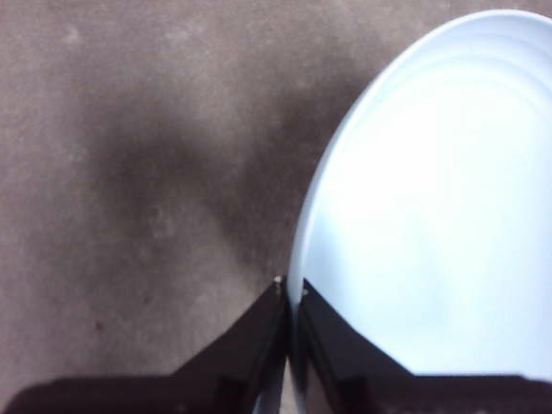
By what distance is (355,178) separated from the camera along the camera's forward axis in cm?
15.8

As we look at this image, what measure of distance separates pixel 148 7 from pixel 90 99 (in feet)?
0.281

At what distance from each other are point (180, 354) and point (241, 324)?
178 millimetres

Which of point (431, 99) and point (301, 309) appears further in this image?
point (431, 99)

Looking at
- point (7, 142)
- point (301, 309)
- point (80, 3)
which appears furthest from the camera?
point (80, 3)

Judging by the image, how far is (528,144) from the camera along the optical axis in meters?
0.195

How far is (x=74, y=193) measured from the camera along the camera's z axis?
278mm

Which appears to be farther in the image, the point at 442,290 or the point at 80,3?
the point at 80,3

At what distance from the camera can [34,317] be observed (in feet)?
0.838

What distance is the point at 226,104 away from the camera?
1.019ft

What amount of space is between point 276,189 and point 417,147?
138 millimetres

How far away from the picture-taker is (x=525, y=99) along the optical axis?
0.189 m

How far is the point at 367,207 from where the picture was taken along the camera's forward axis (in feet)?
0.532

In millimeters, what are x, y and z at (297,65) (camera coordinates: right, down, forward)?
(16, -108, 328)

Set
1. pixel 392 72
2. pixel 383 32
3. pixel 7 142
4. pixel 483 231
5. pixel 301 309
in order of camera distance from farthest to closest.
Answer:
pixel 383 32 → pixel 7 142 → pixel 483 231 → pixel 392 72 → pixel 301 309

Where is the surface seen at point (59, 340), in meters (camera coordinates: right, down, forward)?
(-0.124, 0.076, 0.254)

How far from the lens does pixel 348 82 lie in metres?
0.330

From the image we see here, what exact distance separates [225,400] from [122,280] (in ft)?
0.739

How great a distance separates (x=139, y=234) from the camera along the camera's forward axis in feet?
0.906

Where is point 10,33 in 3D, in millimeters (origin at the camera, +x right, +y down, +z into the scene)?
(-182, -119, 303)

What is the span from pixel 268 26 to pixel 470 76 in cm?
20.1

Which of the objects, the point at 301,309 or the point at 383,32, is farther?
the point at 383,32

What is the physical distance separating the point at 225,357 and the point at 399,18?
0.345m
